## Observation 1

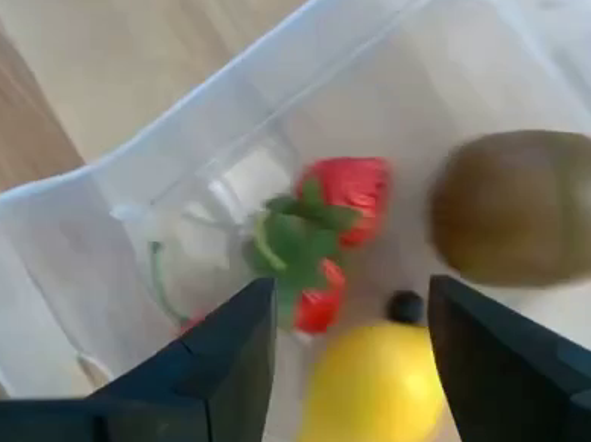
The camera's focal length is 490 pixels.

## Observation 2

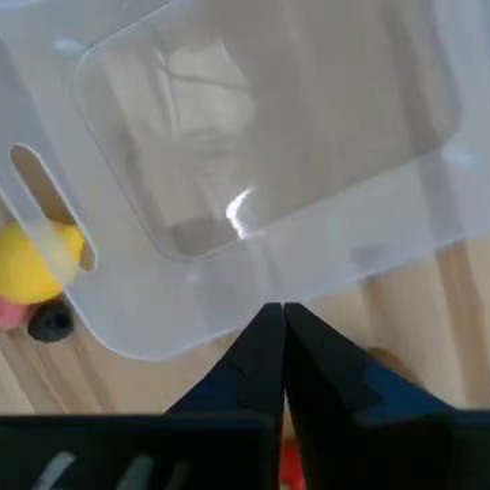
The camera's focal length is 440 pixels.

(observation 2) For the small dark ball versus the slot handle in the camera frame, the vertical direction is down.
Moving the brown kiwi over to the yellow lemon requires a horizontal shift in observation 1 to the left.
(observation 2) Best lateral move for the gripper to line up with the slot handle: left.
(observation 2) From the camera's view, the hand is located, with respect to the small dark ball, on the right.
